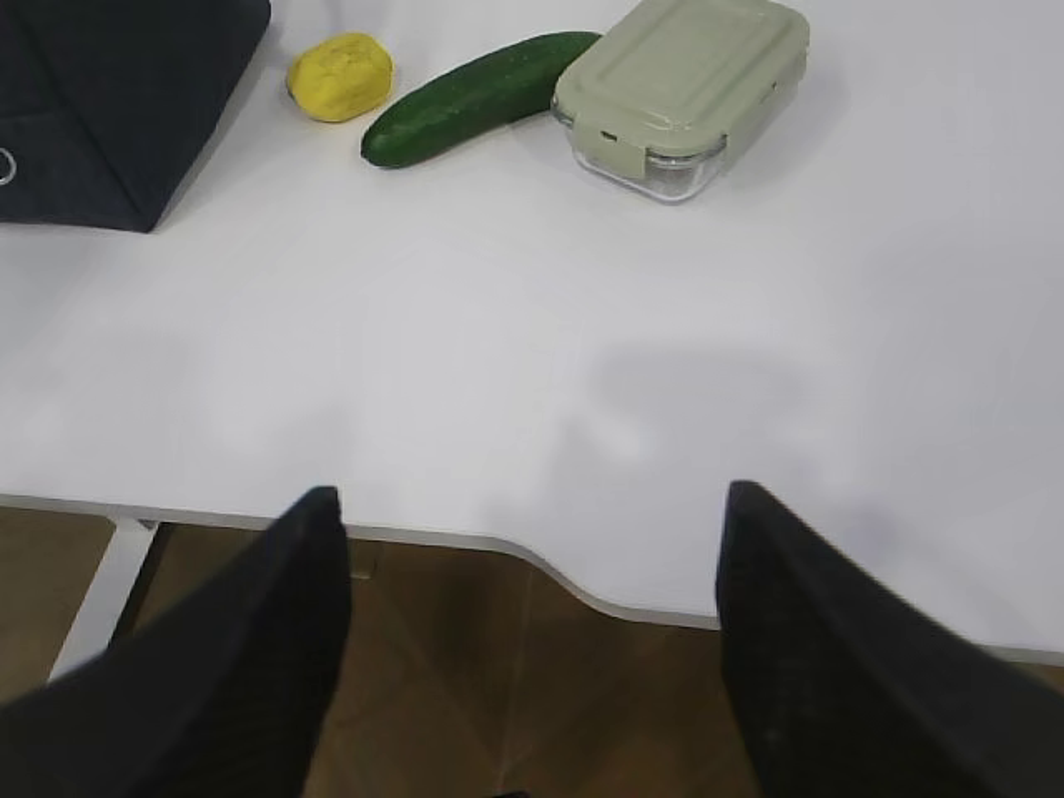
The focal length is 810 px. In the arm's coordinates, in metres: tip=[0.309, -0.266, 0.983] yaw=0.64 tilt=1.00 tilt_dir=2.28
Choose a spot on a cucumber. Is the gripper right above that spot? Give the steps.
Cucumber: at (504, 87)
Spot straight below the gripper: (575, 754)
Gap right in the picture ≈ -0.027 m
Gap up in the picture ≈ 0.366 m
Picture right, in the arm's axes = (cos(yaw), sin(yaw)) = (cos(0.64), sin(0.64)) = (0.802, 0.597)
Picture up, in the arm's axes = (-sin(yaw), cos(yaw)) = (-0.597, 0.802)
Move = gap right × picture right + gap up × picture up = -0.027 × (0.802, 0.597) + 0.366 × (-0.597, 0.802) = (-0.240, 0.277) m
Target = tip + move = (0.309, -0.266) + (-0.240, 0.277) = (0.069, 0.011) m
Length of the move = √((-0.240)² + 0.277²) = 0.367 m
Lined up (within 0.02 m)? 0.367 ≥ 0.02, so no
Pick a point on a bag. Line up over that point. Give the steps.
Bag: at (117, 87)
Spot straight below the gripper: (575, 754)
Gap right in the picture ≈ -0.235 m
Gap up in the picture ≈ 0.331 m
Picture right, in the arm's axes = (cos(yaw), sin(yaw)) = (cos(0.64), sin(0.64)) = (0.802, 0.597)
Picture up, in the arm's axes = (-sin(yaw), cos(yaw)) = (-0.597, 0.802)
Move = gap right × picture right + gap up × picture up = -0.235 × (0.802, 0.597) + 0.331 × (-0.597, 0.802) = (-0.386, 0.125) m
Target = tip + move = (0.309, -0.266) + (-0.386, 0.125) = (-0.077, -0.141) m
Length of the move = √((-0.386)² + 0.125²) = 0.406 m
Already lined up (within 0.02 m)? 0.406 ≥ 0.02, so no
